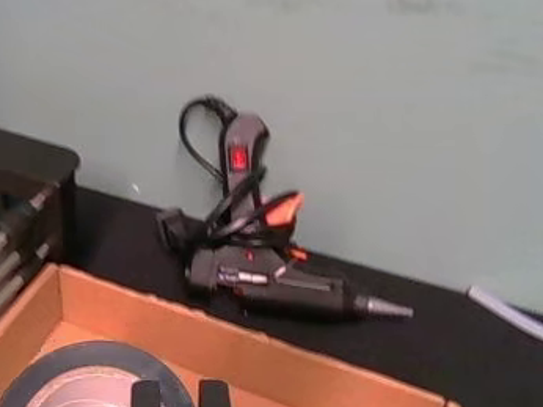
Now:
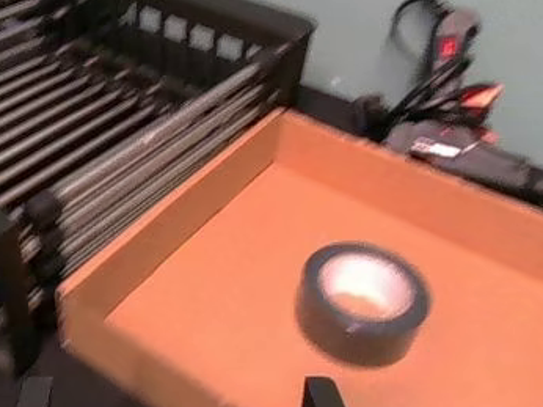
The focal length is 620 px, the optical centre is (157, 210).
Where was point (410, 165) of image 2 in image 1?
[215, 320]
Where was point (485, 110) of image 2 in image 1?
[290, 225]
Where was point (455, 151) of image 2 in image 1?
[265, 278]
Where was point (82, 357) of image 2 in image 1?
out of view
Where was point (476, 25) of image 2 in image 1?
[263, 131]
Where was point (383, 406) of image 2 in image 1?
out of view
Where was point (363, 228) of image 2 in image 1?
hidden
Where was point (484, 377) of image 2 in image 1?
out of view
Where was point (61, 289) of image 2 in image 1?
out of view
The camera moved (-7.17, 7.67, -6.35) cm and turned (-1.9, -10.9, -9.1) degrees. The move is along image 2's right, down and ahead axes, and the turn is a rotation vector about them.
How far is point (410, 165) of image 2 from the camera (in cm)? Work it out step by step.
In image 1: (215, 320)
Lens distortion: small
Without the rotation = (215, 320) rotated by (1.9, 10.9, 9.1) degrees = (319, 320)
Parallax in y = 320 − 165 = 155 px
Pixels from centre = 320 − 210 = 110 px
Depth = (focal length × move down − pixels from centre × move ahead) ÷ parallax = (620 × 7.67 − 110 × (-6.35)) ÷ 155 = (4755.4 − (-698.5)) ÷ 155 = 5453.9 ÷ 155 = 35.2 cm
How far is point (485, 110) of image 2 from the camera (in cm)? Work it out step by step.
In image 1: (290, 225)
Lens distortion: small
Without the rotation = (290, 225) rotated by (1.9, 10.9, 9.1) degrees = (417, 237)
Parallax in y = 237 − 110 = 127 px
Pixels from centre = 237 − 210 = 27 px
Depth = (focal length × move down − pixels from centre × move ahead) ÷ parallax = (620 × 7.67 − 27 × (-6.35)) ÷ 127 = (4755.4 − (-171.45)) ÷ 127 = 4926.85 ÷ 127 = 38.8 cm
